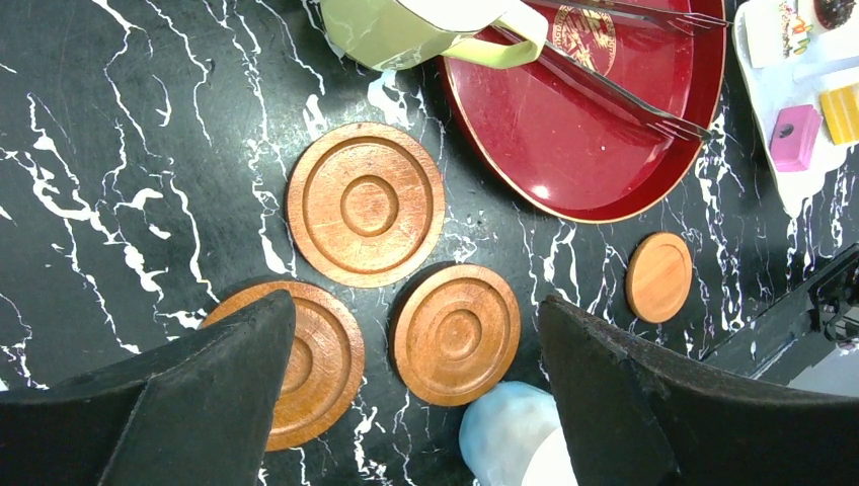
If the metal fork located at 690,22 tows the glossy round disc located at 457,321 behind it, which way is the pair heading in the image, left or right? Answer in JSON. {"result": "right"}
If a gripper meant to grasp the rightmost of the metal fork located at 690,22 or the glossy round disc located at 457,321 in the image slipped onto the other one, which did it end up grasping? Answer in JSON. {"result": "the glossy round disc"}
